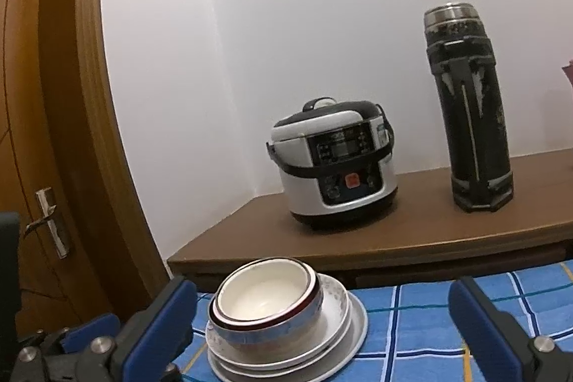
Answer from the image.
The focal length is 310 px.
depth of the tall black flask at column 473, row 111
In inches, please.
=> 15.1 inches
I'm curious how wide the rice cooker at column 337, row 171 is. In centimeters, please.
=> 20.2 centimeters
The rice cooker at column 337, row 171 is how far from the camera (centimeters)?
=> 47.3 centimeters
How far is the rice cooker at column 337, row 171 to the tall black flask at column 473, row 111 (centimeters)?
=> 22.6 centimeters
